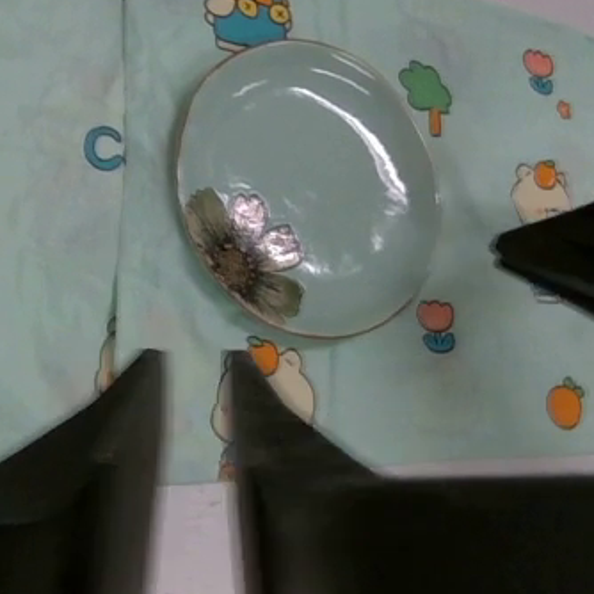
Give the pixel coordinates of the plate. Not visible? Then just say unknown. (x=308, y=187)
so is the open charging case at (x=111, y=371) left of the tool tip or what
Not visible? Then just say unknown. unknown
